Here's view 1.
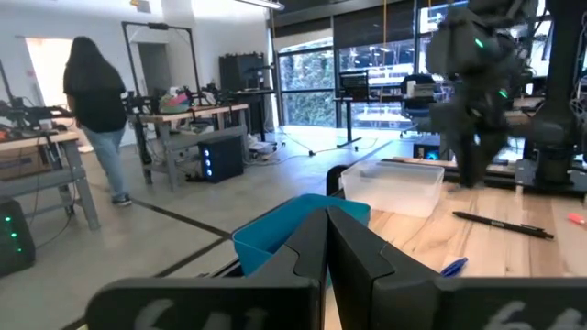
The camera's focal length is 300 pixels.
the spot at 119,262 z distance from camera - 190 cm
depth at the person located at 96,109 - 227 cm
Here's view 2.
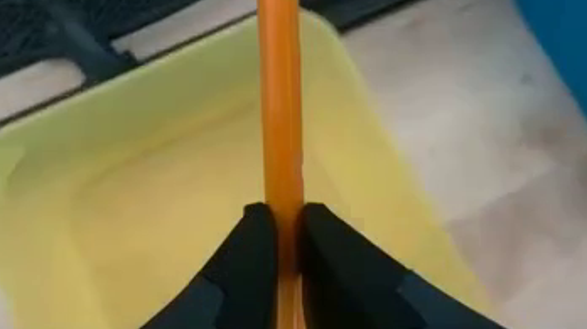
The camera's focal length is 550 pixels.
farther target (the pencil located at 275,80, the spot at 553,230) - The spot at 553,230
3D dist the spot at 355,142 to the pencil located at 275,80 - 11 cm
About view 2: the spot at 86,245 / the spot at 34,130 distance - 7 cm
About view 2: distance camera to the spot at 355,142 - 20 cm
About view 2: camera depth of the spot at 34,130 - 16 cm
